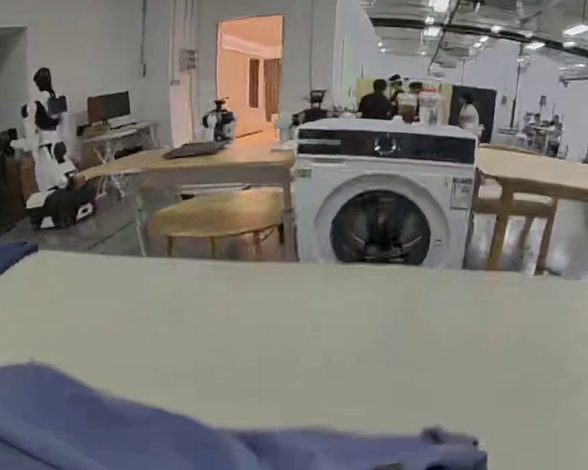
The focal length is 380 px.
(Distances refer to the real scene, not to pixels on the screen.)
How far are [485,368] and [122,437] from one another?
492 mm

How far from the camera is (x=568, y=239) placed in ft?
8.526

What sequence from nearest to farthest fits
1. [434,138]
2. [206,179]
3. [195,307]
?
[195,307], [434,138], [206,179]

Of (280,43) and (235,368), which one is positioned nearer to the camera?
(235,368)

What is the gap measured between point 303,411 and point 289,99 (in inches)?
236.72

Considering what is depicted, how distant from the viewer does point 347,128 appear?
1.188 metres

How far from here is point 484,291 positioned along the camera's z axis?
2.297ft

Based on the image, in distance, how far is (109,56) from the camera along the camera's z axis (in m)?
5.065

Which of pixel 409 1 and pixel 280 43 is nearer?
pixel 280 43

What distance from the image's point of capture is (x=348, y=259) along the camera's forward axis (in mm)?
1346

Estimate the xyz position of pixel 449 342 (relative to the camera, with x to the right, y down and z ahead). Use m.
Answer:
(0.241, 0.168, 0.549)

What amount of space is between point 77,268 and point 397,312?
2.761 ft

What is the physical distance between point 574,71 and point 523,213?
19.602 ft

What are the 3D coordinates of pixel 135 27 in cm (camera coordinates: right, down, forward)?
(-267.1, -326.6, 535.7)

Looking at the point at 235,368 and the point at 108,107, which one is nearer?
the point at 235,368

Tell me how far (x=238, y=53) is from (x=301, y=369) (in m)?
6.523

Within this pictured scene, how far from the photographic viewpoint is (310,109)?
8.508 feet

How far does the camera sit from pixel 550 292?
67.3cm

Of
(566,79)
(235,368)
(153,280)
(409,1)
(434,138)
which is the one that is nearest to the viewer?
(235,368)

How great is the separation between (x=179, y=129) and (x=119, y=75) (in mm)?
1324

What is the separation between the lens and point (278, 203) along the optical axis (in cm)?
191.4

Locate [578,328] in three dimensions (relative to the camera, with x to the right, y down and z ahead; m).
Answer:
(0.510, 0.159, 0.542)

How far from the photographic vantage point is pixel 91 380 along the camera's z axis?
0.525 metres
